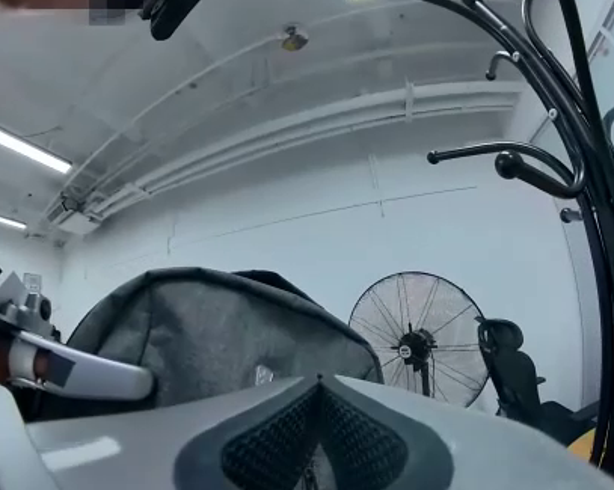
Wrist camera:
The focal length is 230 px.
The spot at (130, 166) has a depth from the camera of 2454 millimetres.
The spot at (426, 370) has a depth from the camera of 945 millimetres.
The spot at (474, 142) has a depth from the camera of 1687 millimetres.
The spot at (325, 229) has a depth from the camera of 1918 millimetres.
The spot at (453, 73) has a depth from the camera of 1628 millimetres.
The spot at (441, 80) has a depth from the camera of 1677 millimetres.
